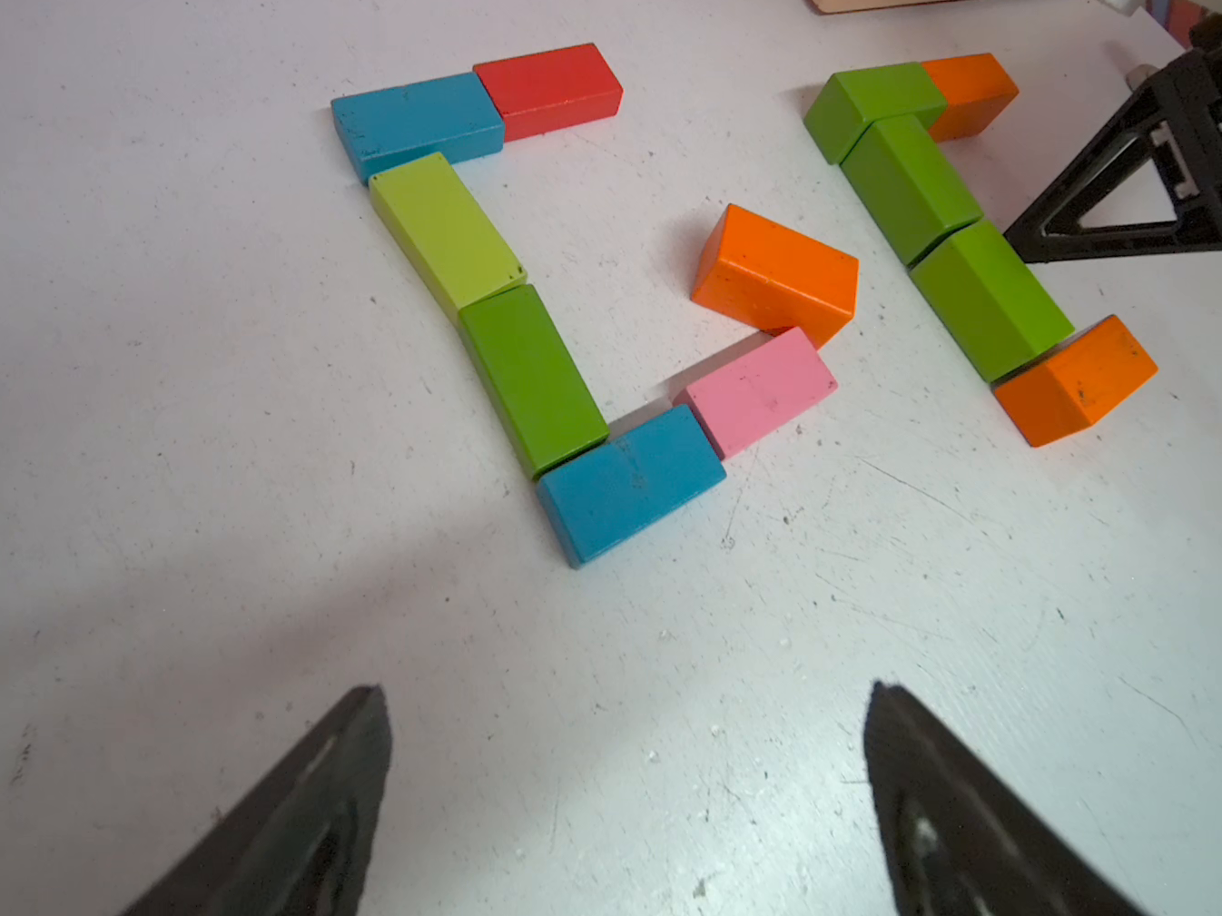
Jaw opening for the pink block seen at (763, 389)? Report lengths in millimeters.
29 millimeters.
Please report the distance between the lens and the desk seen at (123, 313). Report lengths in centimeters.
19.6 centimeters.
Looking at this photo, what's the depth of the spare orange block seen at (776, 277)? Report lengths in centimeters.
23.6 centimeters.
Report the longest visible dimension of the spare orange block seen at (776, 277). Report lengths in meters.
0.064 meters.
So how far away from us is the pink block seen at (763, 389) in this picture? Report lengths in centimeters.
23.0 centimeters.
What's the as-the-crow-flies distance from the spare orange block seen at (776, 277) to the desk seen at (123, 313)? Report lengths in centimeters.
22.5 centimeters.
